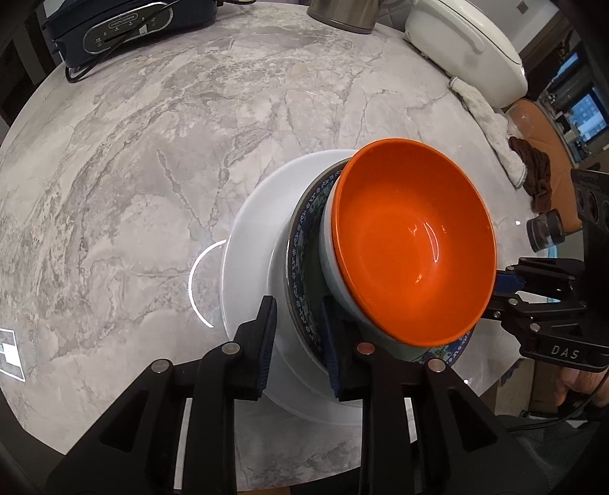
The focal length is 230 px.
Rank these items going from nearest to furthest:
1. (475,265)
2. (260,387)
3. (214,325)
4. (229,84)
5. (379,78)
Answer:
(260,387) → (475,265) → (214,325) → (229,84) → (379,78)

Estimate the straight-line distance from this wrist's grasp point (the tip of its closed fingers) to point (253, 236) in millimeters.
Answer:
56

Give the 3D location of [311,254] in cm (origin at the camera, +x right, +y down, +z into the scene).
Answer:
(0.7, 0.4, 12.0)

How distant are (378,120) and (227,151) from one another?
0.176m

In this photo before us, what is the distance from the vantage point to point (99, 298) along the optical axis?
0.446ft

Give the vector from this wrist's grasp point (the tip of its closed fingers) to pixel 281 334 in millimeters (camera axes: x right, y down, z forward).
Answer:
(-10, 22, 13)

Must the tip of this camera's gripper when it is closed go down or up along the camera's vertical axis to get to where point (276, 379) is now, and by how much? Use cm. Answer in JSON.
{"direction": "down", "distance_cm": 5.2}

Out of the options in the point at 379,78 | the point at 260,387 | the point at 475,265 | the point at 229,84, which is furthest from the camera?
the point at 379,78

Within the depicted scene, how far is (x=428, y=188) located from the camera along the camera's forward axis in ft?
0.417

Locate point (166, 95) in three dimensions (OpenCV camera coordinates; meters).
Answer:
(-0.145, -0.166, 0.193)

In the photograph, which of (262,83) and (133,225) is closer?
(133,225)

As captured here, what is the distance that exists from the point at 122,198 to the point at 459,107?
0.532m

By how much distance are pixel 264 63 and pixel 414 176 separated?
24.2cm

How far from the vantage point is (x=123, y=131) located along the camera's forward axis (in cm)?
17.3

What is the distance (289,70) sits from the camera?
23.4 centimetres

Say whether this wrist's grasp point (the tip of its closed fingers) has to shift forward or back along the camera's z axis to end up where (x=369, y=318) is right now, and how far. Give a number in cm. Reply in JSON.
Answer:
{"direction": "back", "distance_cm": 3.9}

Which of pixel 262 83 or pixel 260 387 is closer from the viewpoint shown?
pixel 260 387

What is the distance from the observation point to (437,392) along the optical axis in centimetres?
5.3

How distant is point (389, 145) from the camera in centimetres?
10.9

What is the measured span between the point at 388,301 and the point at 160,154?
21.5 centimetres

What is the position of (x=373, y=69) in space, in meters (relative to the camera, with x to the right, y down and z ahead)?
(0.117, -0.271, 0.275)

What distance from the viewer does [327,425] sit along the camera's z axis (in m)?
0.146

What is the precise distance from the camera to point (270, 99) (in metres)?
0.213

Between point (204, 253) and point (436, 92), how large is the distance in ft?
1.453

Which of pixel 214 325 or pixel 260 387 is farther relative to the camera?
pixel 214 325

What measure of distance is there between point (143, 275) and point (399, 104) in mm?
348

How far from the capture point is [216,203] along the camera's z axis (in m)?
0.175
